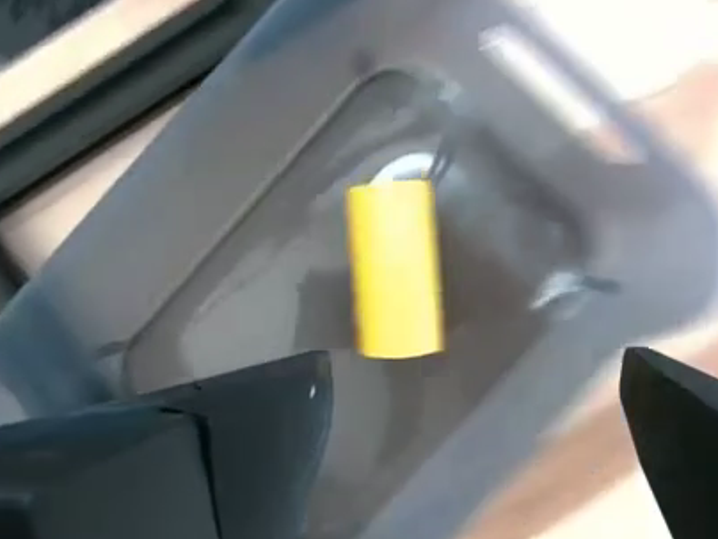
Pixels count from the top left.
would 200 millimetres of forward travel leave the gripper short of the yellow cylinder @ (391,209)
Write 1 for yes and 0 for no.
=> 0
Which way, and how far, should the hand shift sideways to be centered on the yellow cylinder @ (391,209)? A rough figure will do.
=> Left 23 millimetres.
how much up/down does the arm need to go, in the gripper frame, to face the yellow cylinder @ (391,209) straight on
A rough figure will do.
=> Up 9 millimetres.
